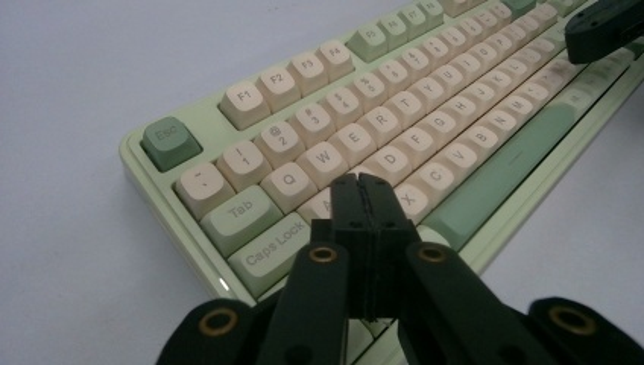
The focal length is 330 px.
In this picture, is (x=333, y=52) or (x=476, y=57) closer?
(x=333, y=52)

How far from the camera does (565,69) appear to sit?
0.660 feet

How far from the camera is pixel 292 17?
0.257 meters

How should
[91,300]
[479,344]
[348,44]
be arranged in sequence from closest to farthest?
1. [479,344]
2. [91,300]
3. [348,44]

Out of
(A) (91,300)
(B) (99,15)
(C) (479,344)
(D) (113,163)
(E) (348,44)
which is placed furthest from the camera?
(B) (99,15)

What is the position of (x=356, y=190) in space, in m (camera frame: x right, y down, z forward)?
(0.009, 0.002, 0.090)

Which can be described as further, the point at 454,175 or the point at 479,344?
the point at 454,175

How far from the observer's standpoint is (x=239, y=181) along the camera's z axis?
0.134 m

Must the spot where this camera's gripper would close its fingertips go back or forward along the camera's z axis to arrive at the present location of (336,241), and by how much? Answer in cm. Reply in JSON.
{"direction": "back", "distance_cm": 3.8}

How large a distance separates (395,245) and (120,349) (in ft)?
0.381

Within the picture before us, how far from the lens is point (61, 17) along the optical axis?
0.232m

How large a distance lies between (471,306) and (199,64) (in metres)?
0.218

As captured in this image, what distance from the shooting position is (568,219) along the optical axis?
175mm

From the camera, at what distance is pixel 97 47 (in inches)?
8.58

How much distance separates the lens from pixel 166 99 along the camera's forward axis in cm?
19.8

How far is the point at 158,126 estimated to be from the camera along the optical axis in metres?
0.135

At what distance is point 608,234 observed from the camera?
171 mm

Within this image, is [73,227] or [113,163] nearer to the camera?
[73,227]

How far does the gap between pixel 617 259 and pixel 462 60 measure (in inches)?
5.18

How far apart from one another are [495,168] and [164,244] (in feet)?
0.512

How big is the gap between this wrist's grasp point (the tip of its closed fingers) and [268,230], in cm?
3.4

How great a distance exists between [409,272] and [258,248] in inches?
2.65

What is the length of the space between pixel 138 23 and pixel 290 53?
0.370ft

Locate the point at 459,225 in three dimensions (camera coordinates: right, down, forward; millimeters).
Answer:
(56, 18, 135)

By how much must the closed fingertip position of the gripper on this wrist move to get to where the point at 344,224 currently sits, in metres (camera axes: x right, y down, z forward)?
(-0.005, 0.002, -0.037)

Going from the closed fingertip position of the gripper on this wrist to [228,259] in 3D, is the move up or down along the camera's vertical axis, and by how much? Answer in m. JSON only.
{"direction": "down", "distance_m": 0.021}

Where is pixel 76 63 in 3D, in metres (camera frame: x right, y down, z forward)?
(-0.157, -0.076, 0.208)
